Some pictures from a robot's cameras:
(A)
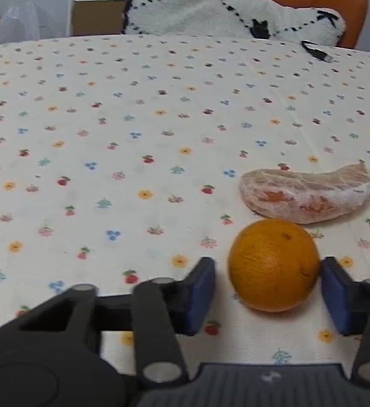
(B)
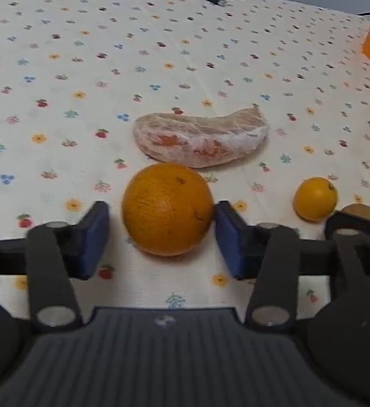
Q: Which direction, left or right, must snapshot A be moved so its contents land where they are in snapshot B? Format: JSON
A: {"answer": "left"}
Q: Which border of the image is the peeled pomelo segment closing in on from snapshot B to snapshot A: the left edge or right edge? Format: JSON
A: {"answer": "right edge"}
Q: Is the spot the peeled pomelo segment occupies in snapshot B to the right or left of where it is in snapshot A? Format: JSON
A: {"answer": "left"}
